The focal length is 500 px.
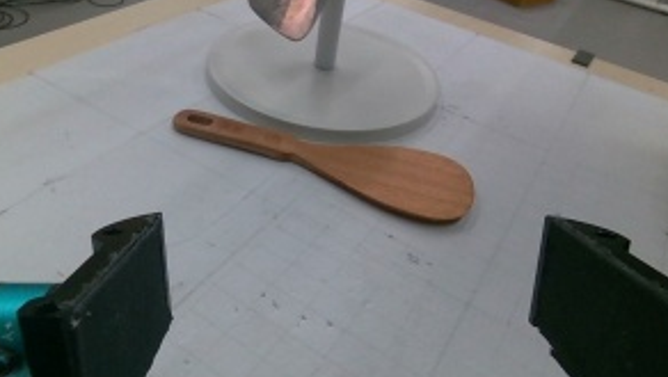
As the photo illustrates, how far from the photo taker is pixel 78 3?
1839mm

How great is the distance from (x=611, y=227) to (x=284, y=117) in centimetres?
24.6

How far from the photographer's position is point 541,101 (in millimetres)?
490

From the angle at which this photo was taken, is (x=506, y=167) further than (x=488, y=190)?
Yes

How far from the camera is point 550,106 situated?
485mm

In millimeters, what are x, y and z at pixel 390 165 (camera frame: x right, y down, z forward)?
(39, -16, 359)

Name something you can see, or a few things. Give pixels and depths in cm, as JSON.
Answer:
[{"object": "paddle", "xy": [344, 163], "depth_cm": 35.2}]

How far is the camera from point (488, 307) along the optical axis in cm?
28.2

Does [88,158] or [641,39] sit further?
[641,39]

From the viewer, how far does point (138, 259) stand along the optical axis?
0.080m

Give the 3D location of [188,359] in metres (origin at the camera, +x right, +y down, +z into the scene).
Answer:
(-0.069, 0.081, 0.226)

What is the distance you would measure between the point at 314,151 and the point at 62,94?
0.204 m

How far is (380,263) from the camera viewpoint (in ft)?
0.965

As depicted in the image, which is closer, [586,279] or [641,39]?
[586,279]

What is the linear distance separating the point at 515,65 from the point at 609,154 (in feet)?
0.512

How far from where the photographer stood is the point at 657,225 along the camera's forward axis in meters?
0.369

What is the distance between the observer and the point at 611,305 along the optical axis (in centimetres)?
7.9

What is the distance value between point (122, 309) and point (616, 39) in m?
2.670
